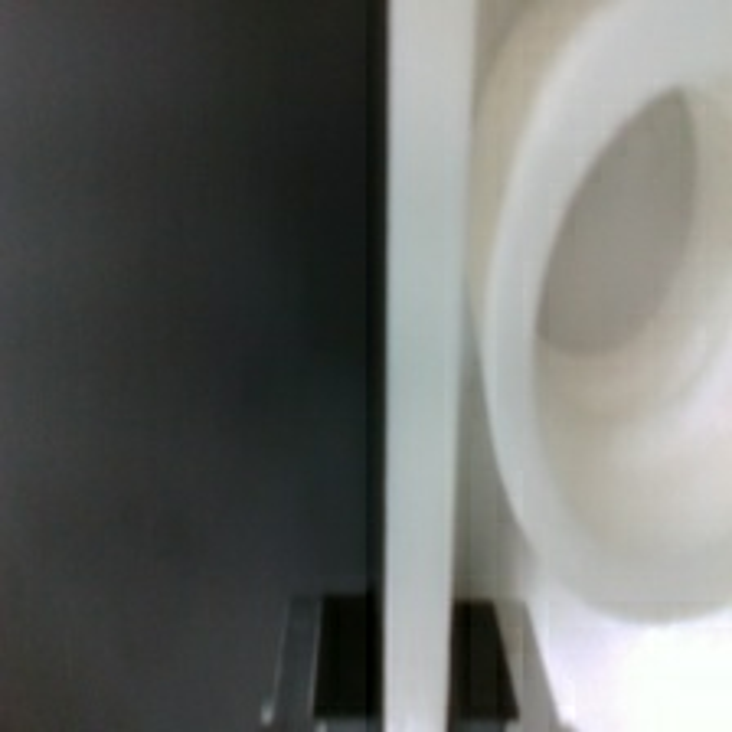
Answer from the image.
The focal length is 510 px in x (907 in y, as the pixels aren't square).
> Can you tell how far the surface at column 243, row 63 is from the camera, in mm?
85 millimeters
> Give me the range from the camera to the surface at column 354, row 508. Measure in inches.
4 inches
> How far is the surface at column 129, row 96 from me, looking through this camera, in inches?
4 inches
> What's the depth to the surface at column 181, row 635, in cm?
12 centimeters
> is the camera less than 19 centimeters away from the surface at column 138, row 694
yes
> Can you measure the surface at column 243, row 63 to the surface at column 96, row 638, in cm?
9 centimeters
